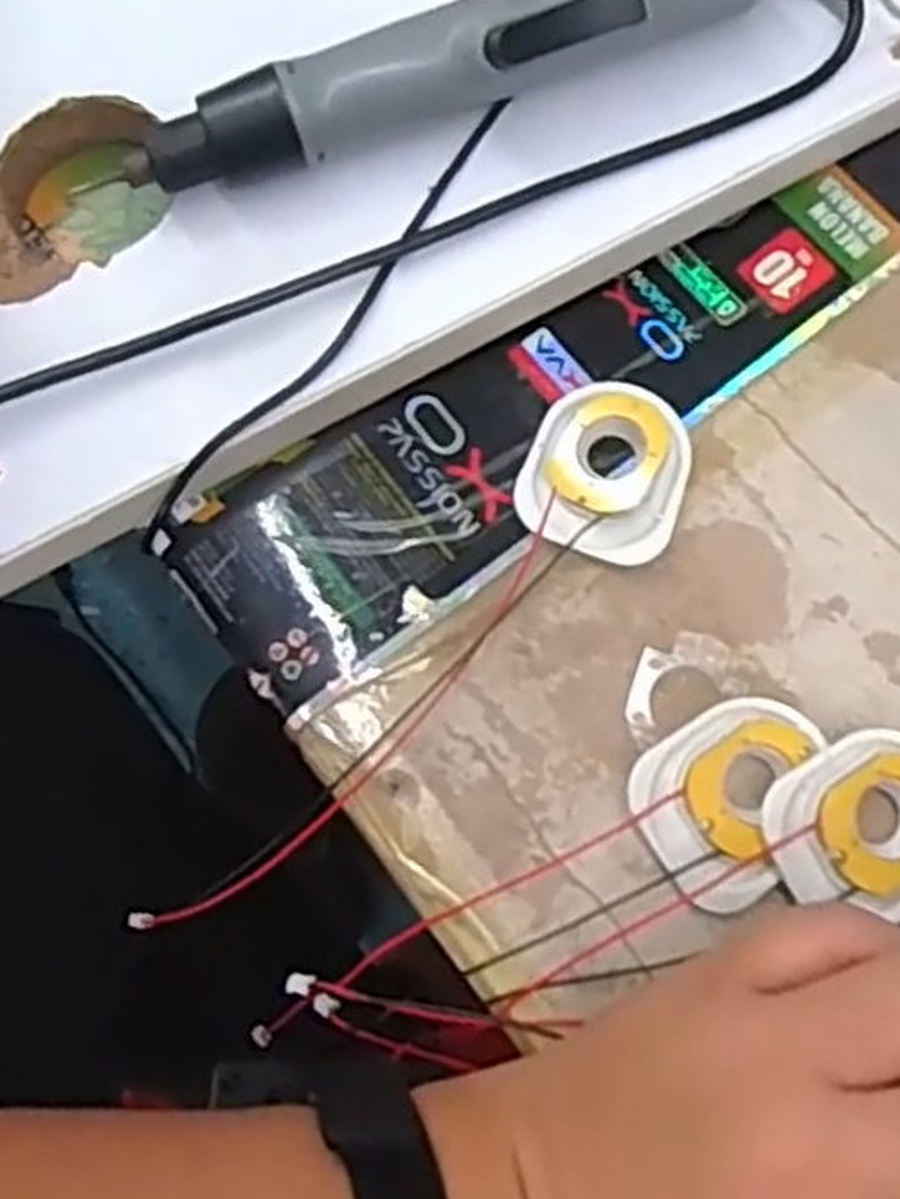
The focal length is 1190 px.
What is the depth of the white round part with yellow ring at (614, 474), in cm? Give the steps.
Endpoints: (642, 387), (579, 554)
Actual size ≈ 5.7 cm
Size in pixels = √((642 - 579)² + (554 - 387)²) = 178 px
Depth = focal length × actual size / size in pixels = 1190 × 5.7 / 178 = 38.1 cm
